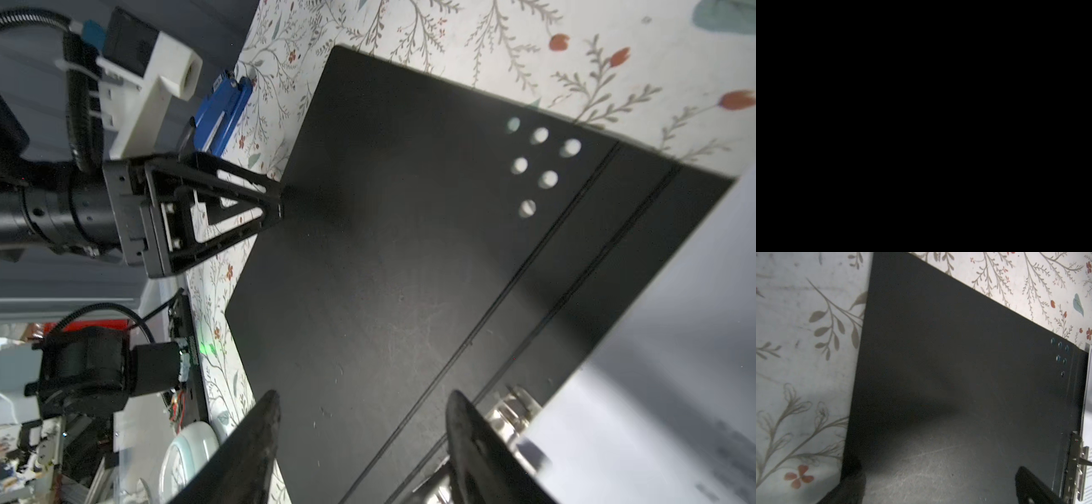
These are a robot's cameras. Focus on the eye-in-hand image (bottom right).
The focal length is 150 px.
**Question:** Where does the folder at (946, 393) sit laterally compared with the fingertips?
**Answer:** Right by 0.6cm

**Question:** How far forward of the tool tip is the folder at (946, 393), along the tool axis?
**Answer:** 4.5cm

